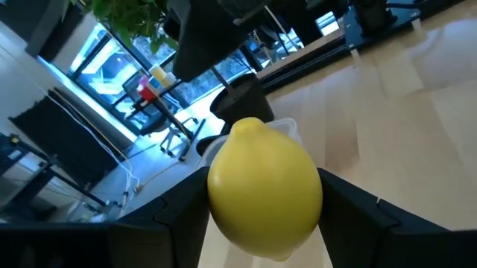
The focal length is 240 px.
10 cm: is the lemon seen at (264, 183) wider than that? Reply YES or NO. Answer: NO.
Depth reading at the lemon seen at (264, 183)? Answer: 8.4 cm.
